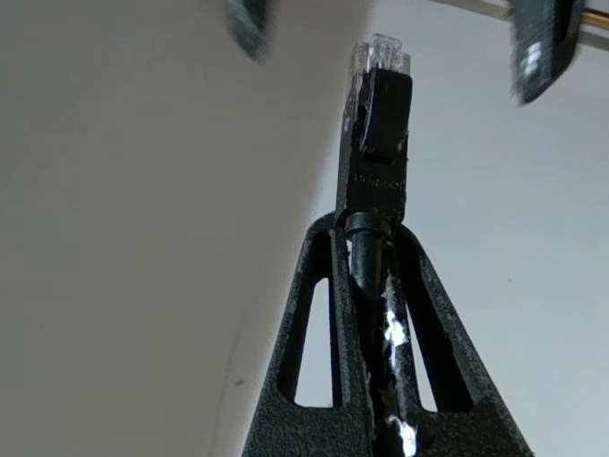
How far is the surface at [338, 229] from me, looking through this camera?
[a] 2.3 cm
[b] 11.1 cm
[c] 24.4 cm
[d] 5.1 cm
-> [b]
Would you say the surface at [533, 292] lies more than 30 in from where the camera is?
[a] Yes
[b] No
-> [b]
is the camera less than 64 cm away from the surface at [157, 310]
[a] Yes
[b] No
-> [a]
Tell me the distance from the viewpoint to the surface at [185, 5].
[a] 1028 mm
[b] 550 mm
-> [b]
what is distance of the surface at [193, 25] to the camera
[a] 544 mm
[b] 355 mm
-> [a]
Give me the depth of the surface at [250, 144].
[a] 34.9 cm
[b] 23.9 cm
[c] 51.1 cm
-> [c]
